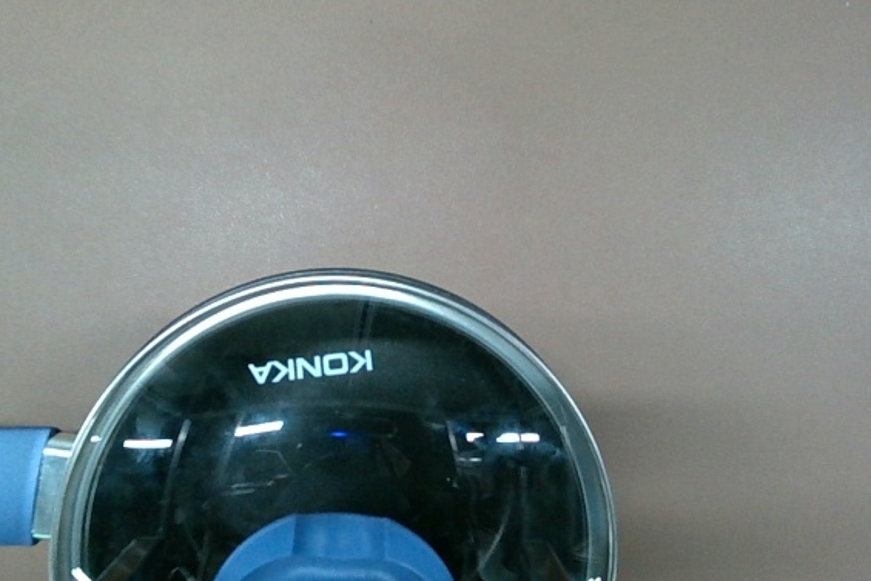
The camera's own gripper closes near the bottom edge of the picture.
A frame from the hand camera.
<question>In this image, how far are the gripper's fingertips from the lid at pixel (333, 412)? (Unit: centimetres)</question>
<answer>3.9 cm.</answer>
